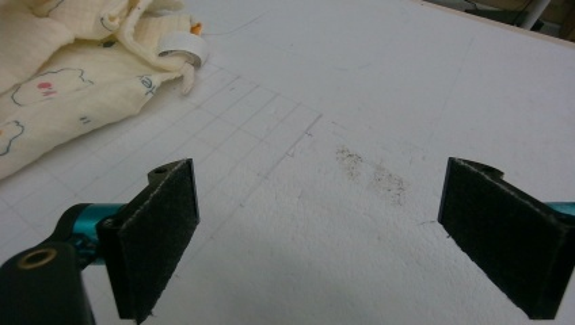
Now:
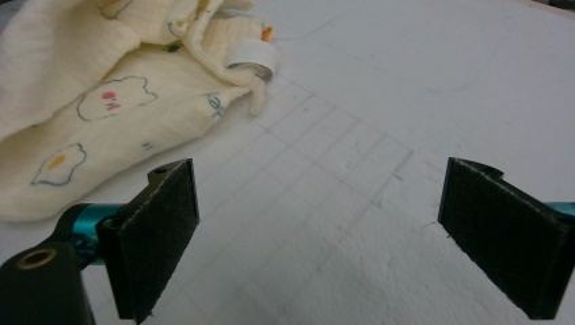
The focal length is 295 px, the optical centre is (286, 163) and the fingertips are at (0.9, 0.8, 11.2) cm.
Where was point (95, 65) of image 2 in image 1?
[29, 58]
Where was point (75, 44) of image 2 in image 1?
[6, 39]
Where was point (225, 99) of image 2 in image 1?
[157, 80]
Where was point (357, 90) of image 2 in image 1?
[277, 71]
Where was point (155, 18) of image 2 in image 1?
[87, 15]
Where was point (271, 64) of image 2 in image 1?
[201, 52]
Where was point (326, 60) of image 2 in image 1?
[250, 49]
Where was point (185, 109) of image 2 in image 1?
[119, 87]
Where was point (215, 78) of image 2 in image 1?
[149, 66]
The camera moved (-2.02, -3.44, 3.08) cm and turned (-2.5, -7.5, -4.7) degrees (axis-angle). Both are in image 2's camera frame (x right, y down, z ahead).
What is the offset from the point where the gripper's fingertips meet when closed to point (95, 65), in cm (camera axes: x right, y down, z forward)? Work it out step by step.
In image 1: (29, 58)
Lens distortion: small
Without the rotation = (29, 58) rotated by (2.5, 7.5, 4.7) degrees = (96, 36)
Shift in y = 36 − 65 = -29 px
Pixels from centre = 36 − 163 = -127 px
Depth = (focal length × move down − pixels from centre × move ahead) / shift = (295 × (-3.44) − (-127) × 3.08) / (-29) = (-1014.8 − (-391.16)) / (-29) = -623.64 / (-29) = 21.5 cm
Right of the camera = (x − centre x) × depth / focal length = (95 − 286) × 21.5 / 295 = -13.9 cm
Down from the camera = (y − centre y) × depth / focal length = (65 − 163) × 21.5 / 295 = -7.1 cm
Offset = (right, down, depth) − fingertips = (-13.9, -7.1, 21.5) − (0.9, 0.8, 11.2) = (-14.8, -7.9, 10.3) cm
Between the fingers? no
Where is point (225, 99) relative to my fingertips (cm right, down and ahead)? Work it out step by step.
In image 1: (157, 80)
Lens distortion: small
Without the rotation = (157, 80) rotated by (2.5, 7.5, 4.7) degrees = (207, 62)
Shift in y = 62 − 99 = -37 px
Pixels from centre = 62 − 163 = -101 px
Depth = (focal length × move down − pixels from centre × move ahead) / shift = (295 × (-3.44) − (-101) × 3.08) / (-37) = (-1014.8 − (-311.08)) / (-37) = -703.72 / (-37) = 19.0 cm
Right of the camera = (x − centre x) × depth / focal length = (225 − 286) × 19.0 / 295 = -3.9 cm
Down from the camera = (y − centre y) × depth / focal length = (99 − 163) × 19.0 / 295 = -4.1 cm
Offset = (right, down, depth) − fingertips = (-3.9, -4.1, 19.0) − (0.9, 0.8, 11.2) = (-4.8, -4.9, 7.8) cm
Between the fingers? no
